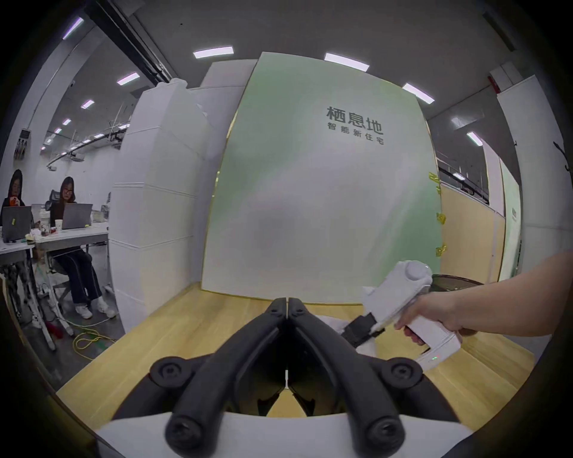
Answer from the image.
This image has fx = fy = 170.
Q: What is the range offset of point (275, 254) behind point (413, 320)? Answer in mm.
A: around 405 mm
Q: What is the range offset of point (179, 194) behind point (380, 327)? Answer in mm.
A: around 228 mm
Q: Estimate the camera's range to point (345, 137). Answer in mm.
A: around 667 mm
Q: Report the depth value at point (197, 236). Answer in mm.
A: around 595 mm
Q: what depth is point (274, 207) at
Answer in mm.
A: around 614 mm
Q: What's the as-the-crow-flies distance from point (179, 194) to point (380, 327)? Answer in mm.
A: around 623 mm
